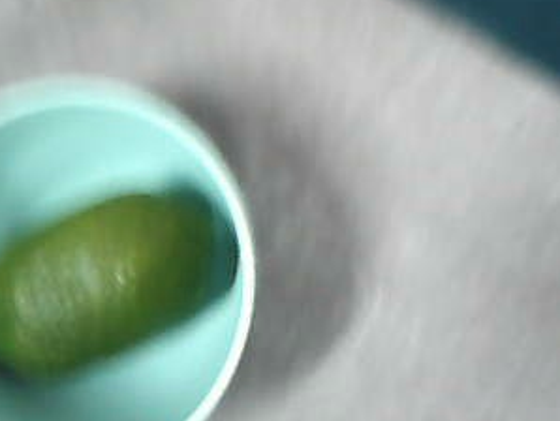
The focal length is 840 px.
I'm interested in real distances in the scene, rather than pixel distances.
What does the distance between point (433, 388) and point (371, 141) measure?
0.084 m

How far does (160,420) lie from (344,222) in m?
0.088

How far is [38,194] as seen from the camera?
0.985 feet

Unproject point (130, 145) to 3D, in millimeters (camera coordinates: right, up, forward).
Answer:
(-51, 22, 286)

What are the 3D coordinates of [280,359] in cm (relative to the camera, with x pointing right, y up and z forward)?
(0.0, -5.1, 29.4)

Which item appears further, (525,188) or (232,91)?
(232,91)

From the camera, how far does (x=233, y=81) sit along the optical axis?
30.8 centimetres

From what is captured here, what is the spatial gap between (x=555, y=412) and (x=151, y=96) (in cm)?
17.5

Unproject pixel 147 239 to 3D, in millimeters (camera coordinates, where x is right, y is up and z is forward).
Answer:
(-41, -9, 266)

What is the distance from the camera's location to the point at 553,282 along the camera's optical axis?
0.279m

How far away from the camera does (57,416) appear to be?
10.94 inches

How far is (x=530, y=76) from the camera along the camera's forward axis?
28.8cm

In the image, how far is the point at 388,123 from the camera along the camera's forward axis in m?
0.296

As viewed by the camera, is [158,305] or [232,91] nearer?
[158,305]

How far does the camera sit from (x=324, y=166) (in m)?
0.298

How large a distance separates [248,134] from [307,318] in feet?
0.224

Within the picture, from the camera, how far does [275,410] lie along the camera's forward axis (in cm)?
29.2

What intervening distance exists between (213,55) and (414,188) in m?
0.089

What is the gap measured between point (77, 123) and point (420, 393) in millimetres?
143

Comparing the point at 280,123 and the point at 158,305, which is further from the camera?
the point at 280,123

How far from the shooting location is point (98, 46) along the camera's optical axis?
320 millimetres
